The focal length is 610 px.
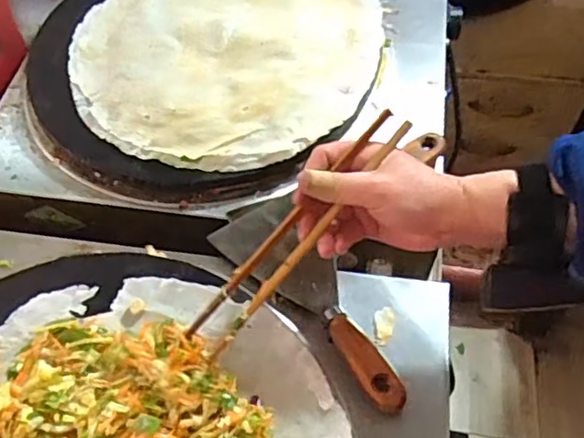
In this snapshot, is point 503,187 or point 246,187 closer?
point 503,187

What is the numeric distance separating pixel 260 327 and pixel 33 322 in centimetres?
19.0

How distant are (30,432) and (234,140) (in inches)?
12.16

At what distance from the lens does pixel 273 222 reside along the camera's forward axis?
0.567 m

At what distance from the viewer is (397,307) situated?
542mm

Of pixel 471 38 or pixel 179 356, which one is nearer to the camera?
pixel 179 356

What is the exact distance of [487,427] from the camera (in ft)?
4.180

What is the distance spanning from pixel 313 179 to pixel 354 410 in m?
0.187

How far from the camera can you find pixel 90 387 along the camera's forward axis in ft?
1.481

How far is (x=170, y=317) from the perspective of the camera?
50.2 centimetres

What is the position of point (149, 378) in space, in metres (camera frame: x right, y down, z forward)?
(-0.108, 0.120, 0.453)

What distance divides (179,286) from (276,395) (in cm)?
12.3

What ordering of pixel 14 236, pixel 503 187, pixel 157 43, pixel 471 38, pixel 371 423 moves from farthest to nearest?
pixel 471 38 > pixel 157 43 > pixel 14 236 > pixel 371 423 > pixel 503 187

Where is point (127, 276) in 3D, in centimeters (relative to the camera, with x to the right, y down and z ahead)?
(-14.3, 5.0, 52.1)

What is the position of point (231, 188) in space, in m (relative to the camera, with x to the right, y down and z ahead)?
(-0.058, -0.029, 0.585)

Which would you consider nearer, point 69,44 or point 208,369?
point 208,369

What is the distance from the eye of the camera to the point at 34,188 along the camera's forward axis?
0.596m

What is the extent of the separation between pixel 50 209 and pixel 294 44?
304mm

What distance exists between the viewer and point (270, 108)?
60.3 centimetres

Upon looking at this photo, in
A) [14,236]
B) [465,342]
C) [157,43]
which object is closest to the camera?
[14,236]

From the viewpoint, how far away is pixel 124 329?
0.499 meters

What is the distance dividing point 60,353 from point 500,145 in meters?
0.968

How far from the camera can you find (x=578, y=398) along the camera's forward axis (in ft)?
4.208
